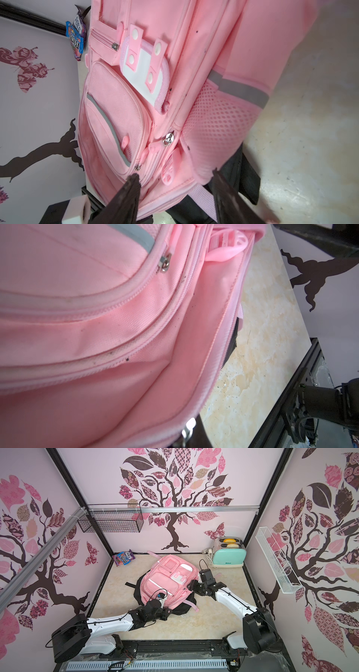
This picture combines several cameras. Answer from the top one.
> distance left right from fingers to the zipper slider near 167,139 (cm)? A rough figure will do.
1cm left
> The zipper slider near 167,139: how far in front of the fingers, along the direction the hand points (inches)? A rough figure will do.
about 2in
